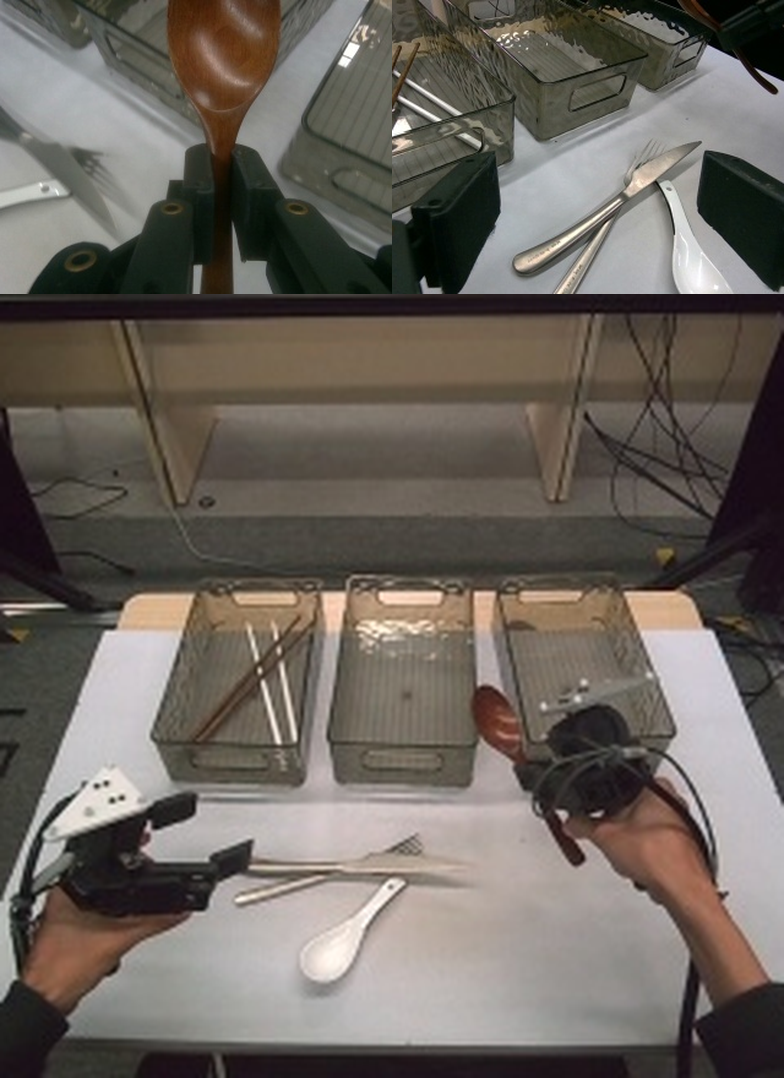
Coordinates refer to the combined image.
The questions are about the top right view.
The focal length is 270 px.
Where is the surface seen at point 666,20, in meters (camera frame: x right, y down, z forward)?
(0.144, -0.235, 0.497)

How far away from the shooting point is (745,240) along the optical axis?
0.252 feet

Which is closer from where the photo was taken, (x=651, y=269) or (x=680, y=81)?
(x=651, y=269)

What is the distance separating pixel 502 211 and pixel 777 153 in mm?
349

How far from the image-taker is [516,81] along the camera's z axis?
27.9 centimetres

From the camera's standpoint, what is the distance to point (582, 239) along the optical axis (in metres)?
0.222

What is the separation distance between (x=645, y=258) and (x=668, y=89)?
11.20 inches

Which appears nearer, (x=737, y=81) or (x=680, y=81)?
(x=680, y=81)

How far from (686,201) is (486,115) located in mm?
207

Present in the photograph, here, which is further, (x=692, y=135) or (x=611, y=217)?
(x=692, y=135)

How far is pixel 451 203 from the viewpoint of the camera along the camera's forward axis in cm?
6.3

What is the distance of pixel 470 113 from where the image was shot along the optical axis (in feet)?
0.642

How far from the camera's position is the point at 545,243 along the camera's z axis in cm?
21.3

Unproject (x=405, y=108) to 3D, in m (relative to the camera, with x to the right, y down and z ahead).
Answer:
(-0.206, -0.044, 0.291)

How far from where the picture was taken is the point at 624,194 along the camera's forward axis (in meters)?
0.248

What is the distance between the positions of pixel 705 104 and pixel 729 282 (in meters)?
0.265

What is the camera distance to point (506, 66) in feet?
0.930
